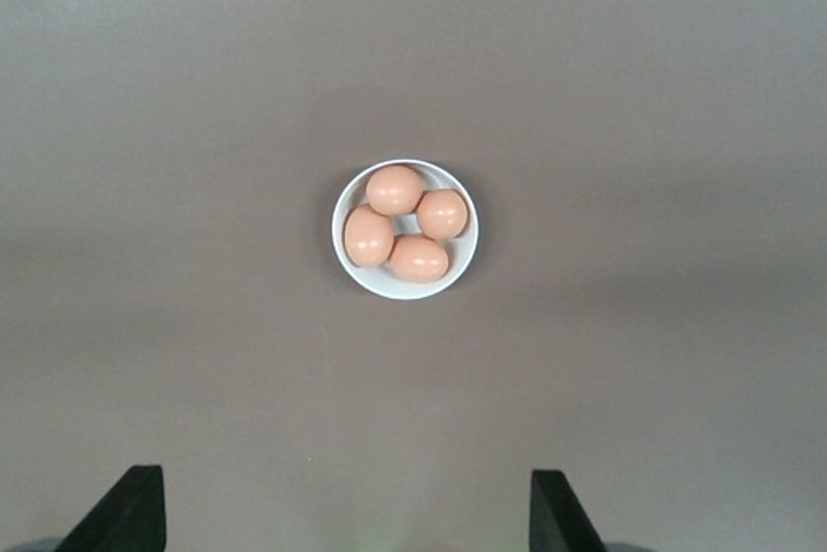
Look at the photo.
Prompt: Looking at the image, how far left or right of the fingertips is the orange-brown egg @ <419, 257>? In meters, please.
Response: right: 0.035

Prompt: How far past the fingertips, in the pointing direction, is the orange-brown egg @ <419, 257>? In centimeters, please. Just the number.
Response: 35.4

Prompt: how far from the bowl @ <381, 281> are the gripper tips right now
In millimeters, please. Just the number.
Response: 371

